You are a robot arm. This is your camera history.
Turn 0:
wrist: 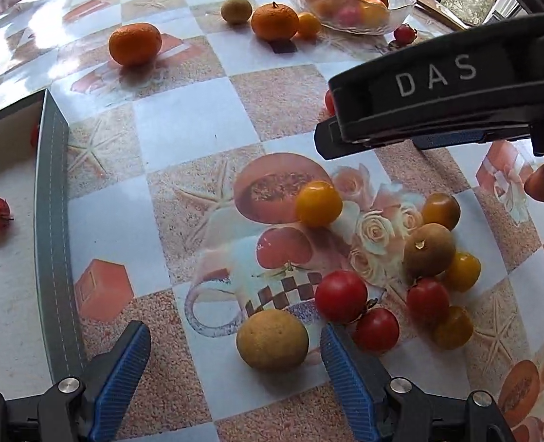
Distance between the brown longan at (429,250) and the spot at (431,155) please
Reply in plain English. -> From the brown longan at (429,250) to the spot at (431,155) it is 8.6 centimeters.
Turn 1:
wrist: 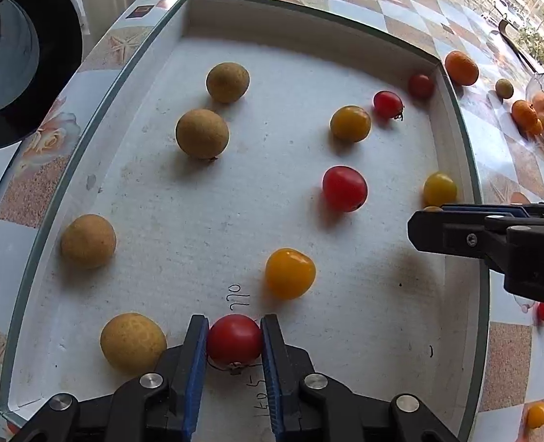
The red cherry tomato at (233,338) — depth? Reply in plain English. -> Along the camera's viewing axis, the red cherry tomato at (233,338) is 10.4 centimeters out.
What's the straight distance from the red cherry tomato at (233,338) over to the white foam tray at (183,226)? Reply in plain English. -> distance from the red cherry tomato at (233,338) to the white foam tray at (183,226) is roughly 6.1 centimeters
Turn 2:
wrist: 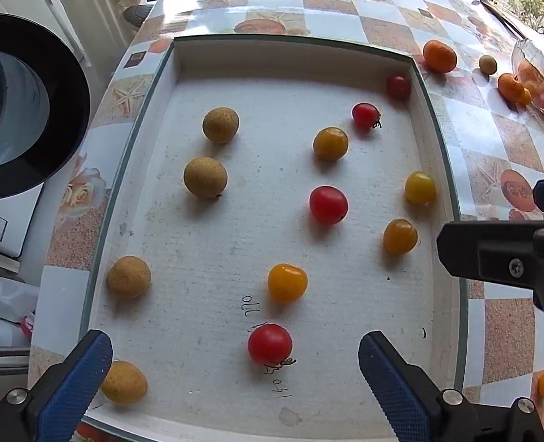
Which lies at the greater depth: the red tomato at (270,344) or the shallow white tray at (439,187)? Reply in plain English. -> Of the two, the red tomato at (270,344) and the shallow white tray at (439,187), the farther is the shallow white tray.
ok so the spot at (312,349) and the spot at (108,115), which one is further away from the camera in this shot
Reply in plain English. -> Given the spot at (312,349) and the spot at (108,115), the farther one from the lens is the spot at (108,115).
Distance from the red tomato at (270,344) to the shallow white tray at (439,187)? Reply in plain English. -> The shallow white tray at (439,187) and the red tomato at (270,344) are 14.9 centimeters apart.
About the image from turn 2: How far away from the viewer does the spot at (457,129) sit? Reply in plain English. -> Judging by eye, the spot at (457,129) is 23.0 centimeters from the camera.
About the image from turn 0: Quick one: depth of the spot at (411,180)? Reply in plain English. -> The spot at (411,180) is at a depth of 16.9 centimeters.
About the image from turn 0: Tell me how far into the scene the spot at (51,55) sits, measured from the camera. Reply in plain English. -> Looking through the camera, the spot at (51,55) is about 19.3 centimeters away.
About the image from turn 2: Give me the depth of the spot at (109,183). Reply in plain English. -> The camera is separated from the spot at (109,183) by 20.0 centimeters.
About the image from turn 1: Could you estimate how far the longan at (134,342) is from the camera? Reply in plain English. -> The range from the camera to the longan at (134,342) is 9.6 centimeters.
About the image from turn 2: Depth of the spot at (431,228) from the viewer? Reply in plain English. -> The picture puts the spot at (431,228) at a depth of 18.8 centimeters.
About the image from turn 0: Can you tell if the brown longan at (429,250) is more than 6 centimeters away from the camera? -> Yes
